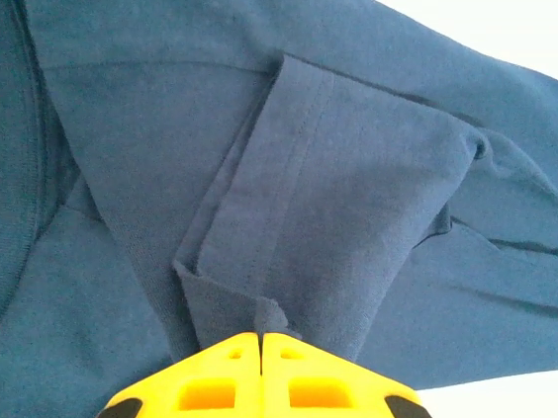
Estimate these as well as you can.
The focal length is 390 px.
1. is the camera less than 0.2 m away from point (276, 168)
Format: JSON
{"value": true}
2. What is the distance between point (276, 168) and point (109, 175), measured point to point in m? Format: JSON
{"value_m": 0.069}
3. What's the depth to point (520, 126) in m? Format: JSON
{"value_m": 0.251}
